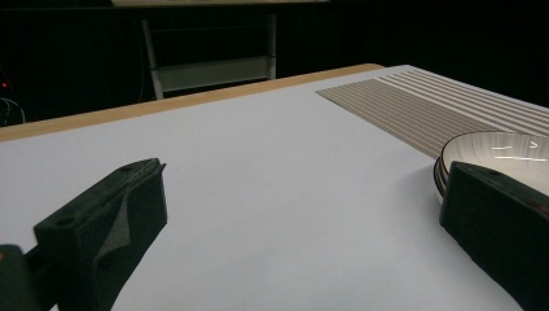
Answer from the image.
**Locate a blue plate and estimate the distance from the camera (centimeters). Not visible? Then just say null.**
null

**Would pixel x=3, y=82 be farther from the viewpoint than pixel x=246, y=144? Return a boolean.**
True

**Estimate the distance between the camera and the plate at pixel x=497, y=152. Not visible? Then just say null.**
29.8 centimeters.

